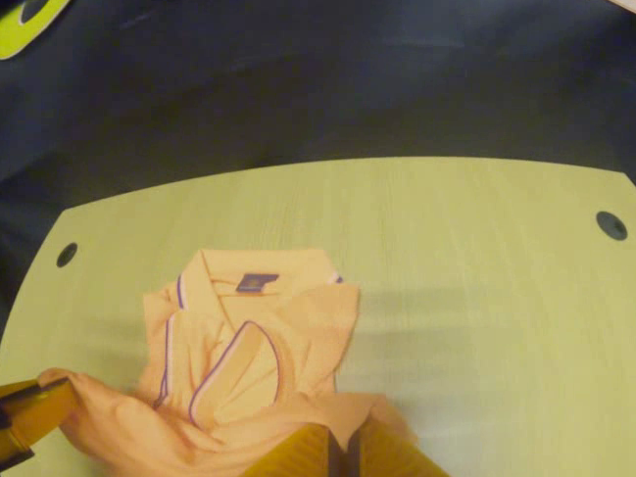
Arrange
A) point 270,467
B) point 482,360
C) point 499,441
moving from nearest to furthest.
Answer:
point 270,467 < point 499,441 < point 482,360

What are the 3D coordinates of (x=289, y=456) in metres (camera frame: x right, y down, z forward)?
(-0.012, 0.089, 0.088)

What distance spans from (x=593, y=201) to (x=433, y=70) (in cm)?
30.1

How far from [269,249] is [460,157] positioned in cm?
31.4

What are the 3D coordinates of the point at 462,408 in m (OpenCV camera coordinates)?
(0.111, 0.146, 0.190)

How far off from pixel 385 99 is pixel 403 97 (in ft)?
0.075

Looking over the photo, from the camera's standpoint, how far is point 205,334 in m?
0.280

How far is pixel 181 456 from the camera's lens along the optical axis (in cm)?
17.1

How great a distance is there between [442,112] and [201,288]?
0.387 metres

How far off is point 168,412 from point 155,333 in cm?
10.1

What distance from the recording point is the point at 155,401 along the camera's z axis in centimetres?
22.2

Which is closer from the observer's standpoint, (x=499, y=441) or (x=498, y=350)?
(x=499, y=441)

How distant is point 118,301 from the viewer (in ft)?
1.089

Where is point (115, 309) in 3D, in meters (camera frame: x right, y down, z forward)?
(-0.254, 0.088, 0.323)

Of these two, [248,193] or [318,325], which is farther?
[248,193]

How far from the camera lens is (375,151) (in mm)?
437

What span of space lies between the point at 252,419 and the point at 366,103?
0.415 meters

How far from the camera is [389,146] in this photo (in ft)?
1.407

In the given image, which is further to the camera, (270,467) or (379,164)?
(379,164)

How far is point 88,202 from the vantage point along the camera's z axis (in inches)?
21.01

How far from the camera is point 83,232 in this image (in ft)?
1.535

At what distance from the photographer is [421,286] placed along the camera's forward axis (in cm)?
28.2

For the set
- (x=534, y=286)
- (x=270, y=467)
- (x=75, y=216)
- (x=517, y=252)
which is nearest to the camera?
(x=270, y=467)
